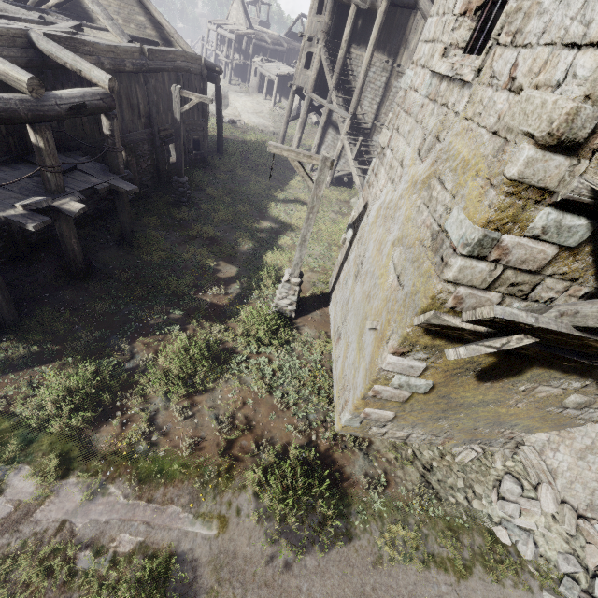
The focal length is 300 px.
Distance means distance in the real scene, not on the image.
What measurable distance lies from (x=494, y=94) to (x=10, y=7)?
18629mm

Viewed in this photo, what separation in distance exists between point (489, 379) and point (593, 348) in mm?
2383

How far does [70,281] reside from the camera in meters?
9.51

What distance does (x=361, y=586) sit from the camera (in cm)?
508

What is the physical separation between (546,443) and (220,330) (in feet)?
28.2

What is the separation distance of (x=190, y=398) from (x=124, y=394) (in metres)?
1.55

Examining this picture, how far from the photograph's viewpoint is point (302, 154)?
22.6ft

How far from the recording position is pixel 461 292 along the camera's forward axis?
411 cm

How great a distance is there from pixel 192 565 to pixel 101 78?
11.7 metres

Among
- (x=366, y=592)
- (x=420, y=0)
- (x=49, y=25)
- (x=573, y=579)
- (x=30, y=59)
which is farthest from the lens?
(x=420, y=0)

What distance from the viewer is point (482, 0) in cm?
489

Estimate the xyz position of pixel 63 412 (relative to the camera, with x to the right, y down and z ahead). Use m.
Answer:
(-5.13, 2.47, 6.50)

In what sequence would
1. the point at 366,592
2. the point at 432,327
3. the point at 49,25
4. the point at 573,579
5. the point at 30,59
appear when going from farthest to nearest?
1. the point at 49,25
2. the point at 30,59
3. the point at 573,579
4. the point at 366,592
5. the point at 432,327

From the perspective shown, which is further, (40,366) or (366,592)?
(40,366)

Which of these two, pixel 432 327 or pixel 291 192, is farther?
pixel 291 192

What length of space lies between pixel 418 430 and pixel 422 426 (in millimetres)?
215

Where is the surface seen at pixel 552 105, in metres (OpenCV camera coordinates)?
(2.32, -1.78, 2.74)

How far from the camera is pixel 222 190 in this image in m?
16.4

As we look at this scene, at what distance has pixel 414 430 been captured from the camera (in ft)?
22.4

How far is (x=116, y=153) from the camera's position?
9.53 metres

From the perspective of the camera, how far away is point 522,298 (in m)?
4.18

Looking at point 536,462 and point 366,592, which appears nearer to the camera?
point 366,592

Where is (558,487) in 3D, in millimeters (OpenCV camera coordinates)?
(5623, 4083, 6484)
